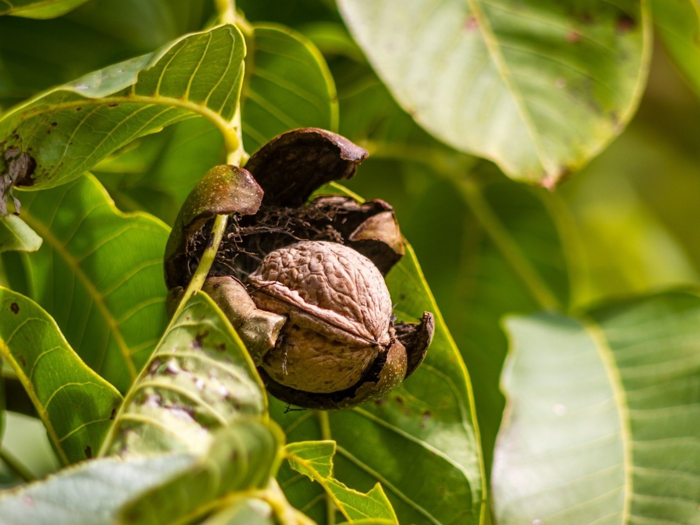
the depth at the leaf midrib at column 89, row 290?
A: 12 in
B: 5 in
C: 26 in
A
